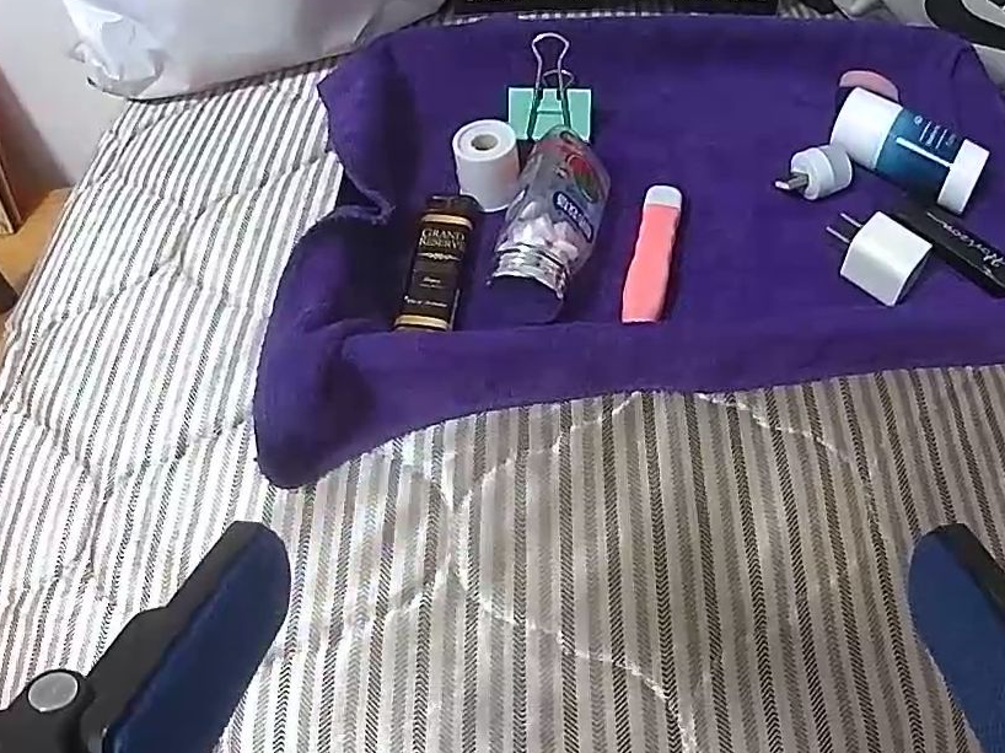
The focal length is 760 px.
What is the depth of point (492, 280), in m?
0.285
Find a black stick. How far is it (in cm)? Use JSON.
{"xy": [976, 248], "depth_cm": 31.5}
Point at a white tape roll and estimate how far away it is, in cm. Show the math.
Pixel: (484, 163)
Endpoints: (482, 119), (492, 213)
Size in pixels = sqrt((492 - 482)**2 + (213 - 119)**2) = 95 px
Actual size ~ 4.3 cm
Depth = focal length * actual size / size in pixels = 760 * 4.3 / 95 = 34.4 cm
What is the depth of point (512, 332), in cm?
26.1
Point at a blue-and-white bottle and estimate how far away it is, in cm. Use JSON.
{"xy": [911, 148], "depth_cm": 32.8}
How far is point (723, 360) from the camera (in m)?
0.269
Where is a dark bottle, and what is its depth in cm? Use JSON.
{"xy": [436, 264], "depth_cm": 30.6}
